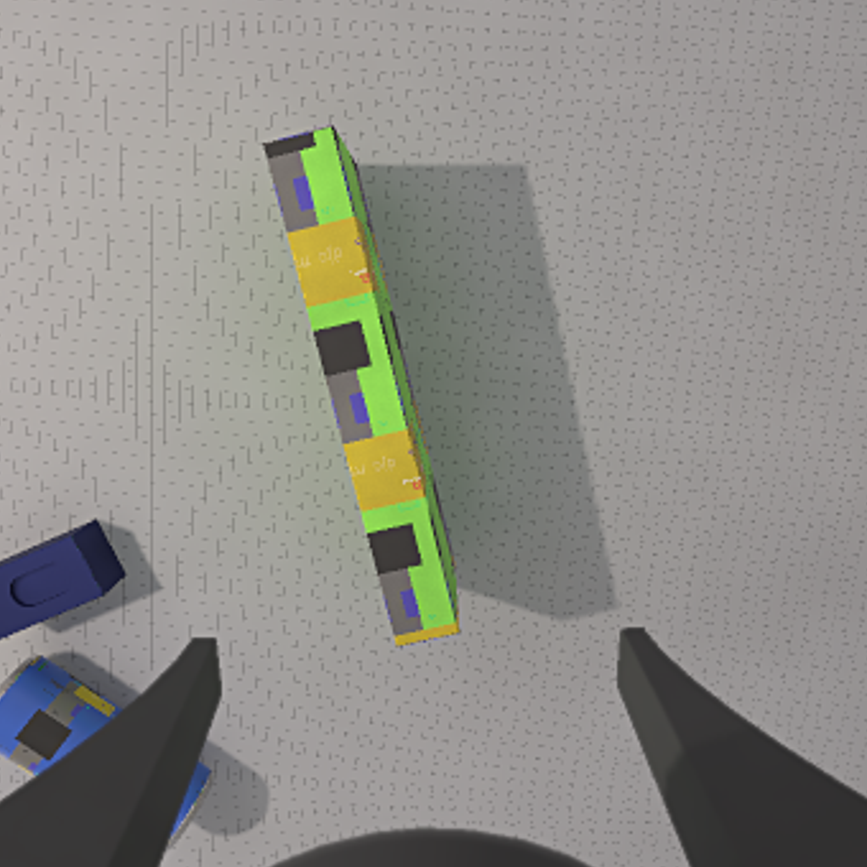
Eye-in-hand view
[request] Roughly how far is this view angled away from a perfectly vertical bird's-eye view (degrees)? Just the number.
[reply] 11
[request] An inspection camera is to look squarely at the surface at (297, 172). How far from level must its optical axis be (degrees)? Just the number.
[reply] 90
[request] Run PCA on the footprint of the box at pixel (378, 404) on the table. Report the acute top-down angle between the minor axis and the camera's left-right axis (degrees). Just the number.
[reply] 14
